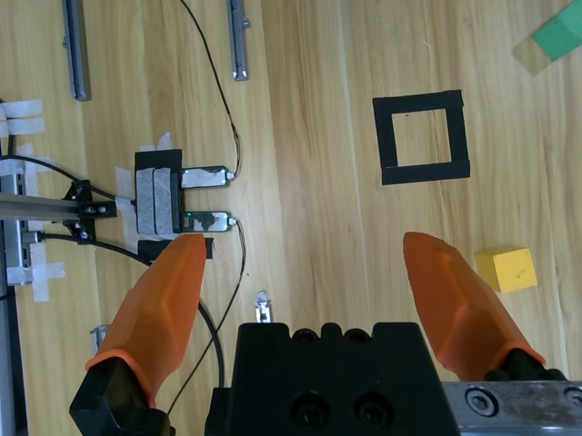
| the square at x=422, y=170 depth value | 0.411 m |
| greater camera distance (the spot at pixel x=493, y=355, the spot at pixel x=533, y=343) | the spot at pixel x=533, y=343 |
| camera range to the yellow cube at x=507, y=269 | 0.370 m |
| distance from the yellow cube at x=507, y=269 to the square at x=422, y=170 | 0.139 m |
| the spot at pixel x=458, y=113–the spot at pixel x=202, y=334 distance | 0.394 m |
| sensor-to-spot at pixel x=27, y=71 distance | 0.420 m |
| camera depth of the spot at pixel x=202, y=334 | 0.415 m |
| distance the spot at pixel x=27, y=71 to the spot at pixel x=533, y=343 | 0.676 m |
